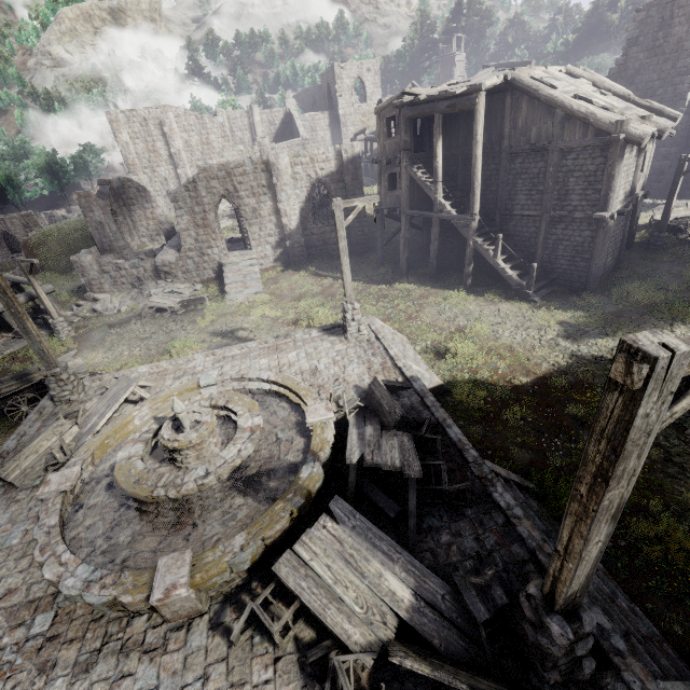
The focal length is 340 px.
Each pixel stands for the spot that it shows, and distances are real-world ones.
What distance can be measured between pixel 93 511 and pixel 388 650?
245 inches

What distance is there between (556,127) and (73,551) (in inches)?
844

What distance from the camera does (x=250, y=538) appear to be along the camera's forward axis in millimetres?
5828

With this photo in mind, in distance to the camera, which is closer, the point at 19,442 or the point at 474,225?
the point at 19,442

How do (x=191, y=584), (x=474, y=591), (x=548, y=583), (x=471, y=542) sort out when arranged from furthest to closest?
(x=471, y=542)
(x=191, y=584)
(x=474, y=591)
(x=548, y=583)

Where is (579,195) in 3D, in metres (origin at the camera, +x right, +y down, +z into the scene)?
(10.55, -6.72, 15.52)

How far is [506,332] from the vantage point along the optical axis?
14.8m

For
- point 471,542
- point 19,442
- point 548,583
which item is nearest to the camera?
point 548,583

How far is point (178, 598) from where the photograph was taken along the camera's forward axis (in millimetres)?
5293

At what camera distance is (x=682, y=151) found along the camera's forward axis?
73.7ft

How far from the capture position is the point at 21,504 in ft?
26.4

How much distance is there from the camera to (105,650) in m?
5.33

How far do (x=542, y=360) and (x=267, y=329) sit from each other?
41.3 ft

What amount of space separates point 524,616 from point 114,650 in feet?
19.8

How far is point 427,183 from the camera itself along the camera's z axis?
19125mm

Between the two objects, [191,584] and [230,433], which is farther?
[230,433]

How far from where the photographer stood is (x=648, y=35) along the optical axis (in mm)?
21469

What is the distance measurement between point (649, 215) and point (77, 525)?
31.0 meters

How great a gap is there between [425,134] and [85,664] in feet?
78.5

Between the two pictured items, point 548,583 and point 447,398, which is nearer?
point 548,583

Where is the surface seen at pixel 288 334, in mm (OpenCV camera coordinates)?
(-2230, -404, 13594)

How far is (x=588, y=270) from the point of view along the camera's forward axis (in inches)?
646

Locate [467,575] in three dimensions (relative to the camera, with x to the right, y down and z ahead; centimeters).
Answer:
(177, 333, 498)
